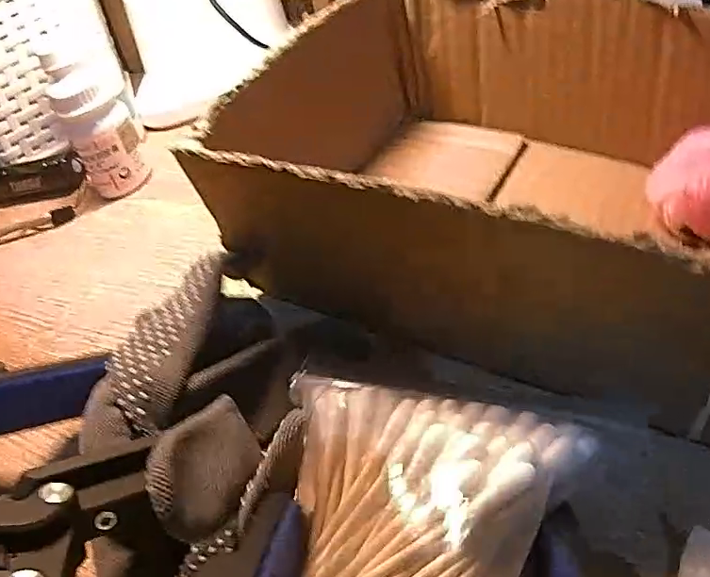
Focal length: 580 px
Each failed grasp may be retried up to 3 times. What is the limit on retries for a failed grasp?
3 retries
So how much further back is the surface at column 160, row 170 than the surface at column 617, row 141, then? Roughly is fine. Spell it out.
Three inches.
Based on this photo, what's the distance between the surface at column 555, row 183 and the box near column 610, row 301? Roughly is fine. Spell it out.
Four inches.
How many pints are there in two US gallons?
There are 16 US pints in two US gallons.
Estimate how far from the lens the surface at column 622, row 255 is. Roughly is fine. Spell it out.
Four inches.
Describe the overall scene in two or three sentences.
A cluttered wooden surface holds an open cardboard box with rough, torn edges and something pink inside it. In front are a clear bag of cotton swabs and some dark grey fabric with small white dots, next to black mechanical parts. A small white bottle and a white woven item sit at the upper left.
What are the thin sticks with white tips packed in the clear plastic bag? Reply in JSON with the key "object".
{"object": "cotton swabs"}
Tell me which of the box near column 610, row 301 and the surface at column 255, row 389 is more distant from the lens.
The surface at column 255, row 389.
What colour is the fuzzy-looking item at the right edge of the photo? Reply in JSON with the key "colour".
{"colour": "pink"}
